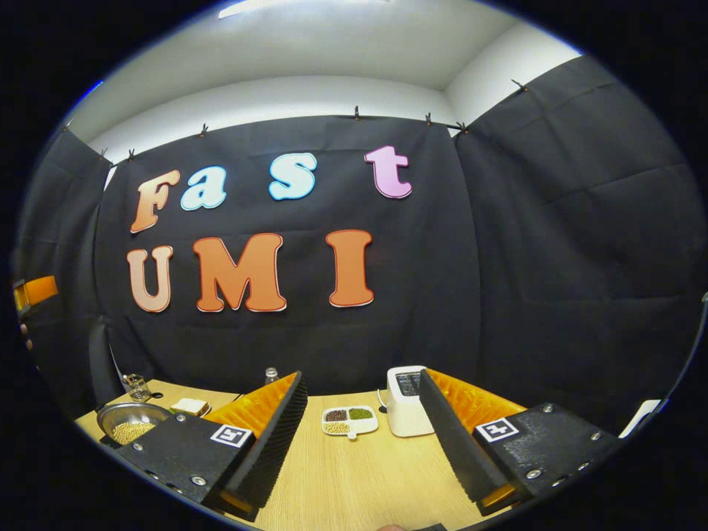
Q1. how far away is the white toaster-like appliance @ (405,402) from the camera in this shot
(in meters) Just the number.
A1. 0.438

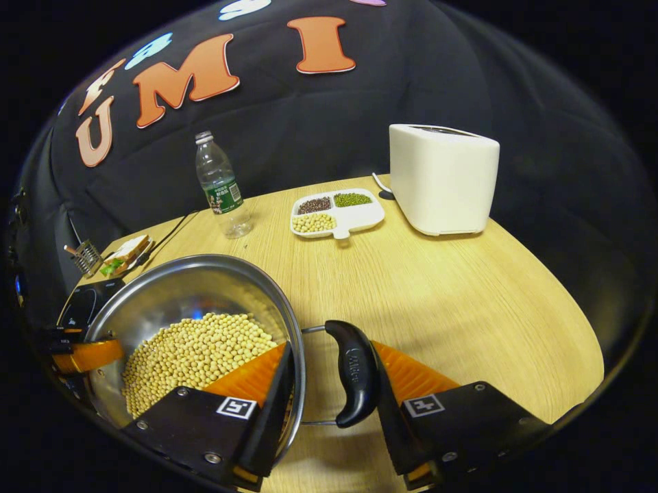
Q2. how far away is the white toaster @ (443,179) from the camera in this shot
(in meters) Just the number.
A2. 0.233

